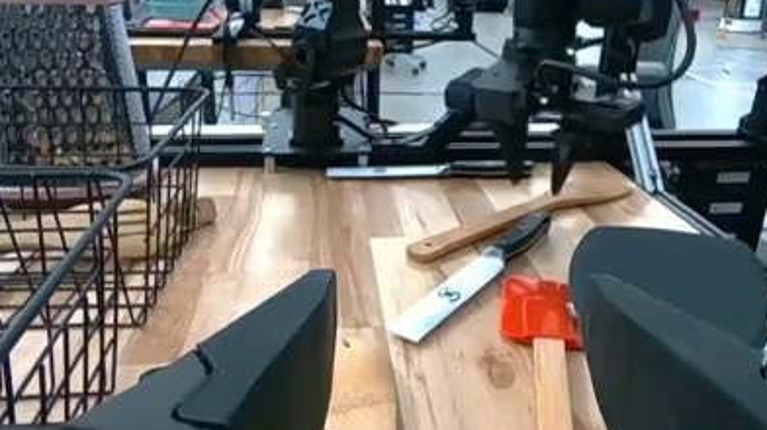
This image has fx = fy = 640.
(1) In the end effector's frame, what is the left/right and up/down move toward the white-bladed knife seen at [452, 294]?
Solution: 2.2 centimeters right / 16.8 centimeters down
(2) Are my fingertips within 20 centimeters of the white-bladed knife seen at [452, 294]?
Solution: No
